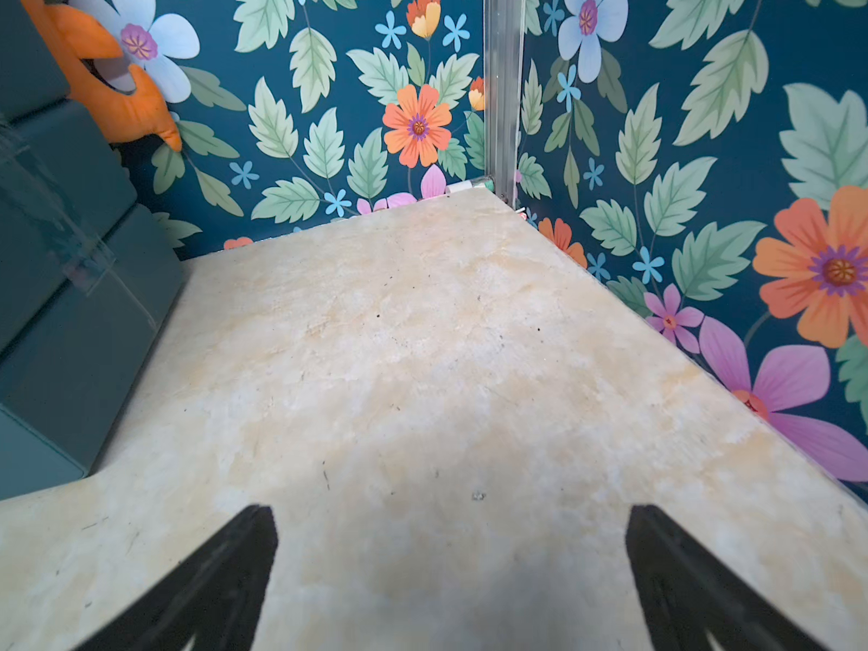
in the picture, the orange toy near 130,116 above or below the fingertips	above
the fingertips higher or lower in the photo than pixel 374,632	higher
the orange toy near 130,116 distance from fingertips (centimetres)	41.8
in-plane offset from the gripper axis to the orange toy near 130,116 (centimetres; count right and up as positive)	-28.1, 9.3
